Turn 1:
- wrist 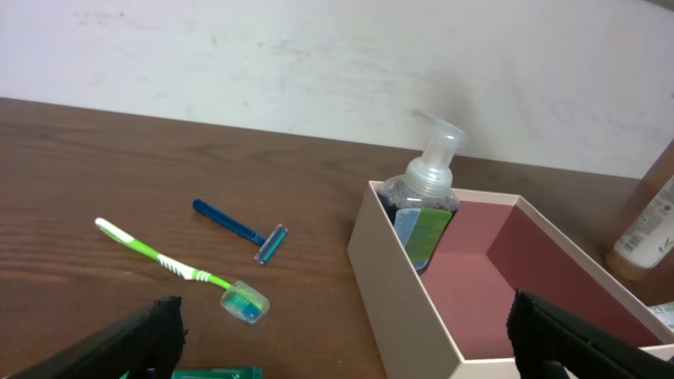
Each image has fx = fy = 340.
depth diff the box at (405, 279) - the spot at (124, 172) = -16.1 cm
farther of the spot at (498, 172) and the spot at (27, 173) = the spot at (498, 172)
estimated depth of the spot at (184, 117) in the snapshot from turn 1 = 56.7 cm
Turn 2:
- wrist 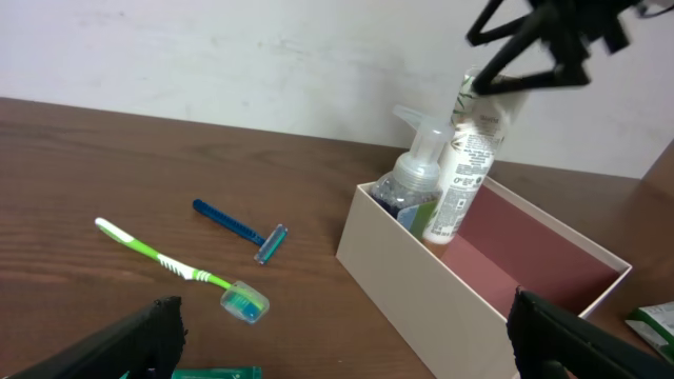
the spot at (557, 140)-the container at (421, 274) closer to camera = the container at (421, 274)
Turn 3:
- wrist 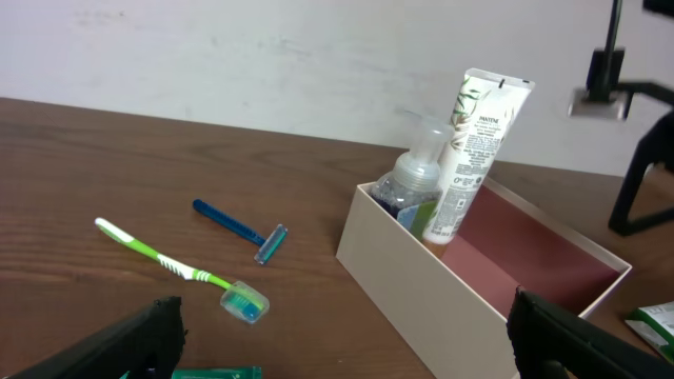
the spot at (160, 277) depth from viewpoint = 30.2 cm
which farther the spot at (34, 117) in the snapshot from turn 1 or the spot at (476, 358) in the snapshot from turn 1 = the spot at (34, 117) in the snapshot from turn 1
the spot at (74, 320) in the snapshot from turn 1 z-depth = 25.2 cm
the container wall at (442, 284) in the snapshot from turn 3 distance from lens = 25.8 cm
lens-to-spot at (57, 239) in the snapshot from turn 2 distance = 31.0 cm
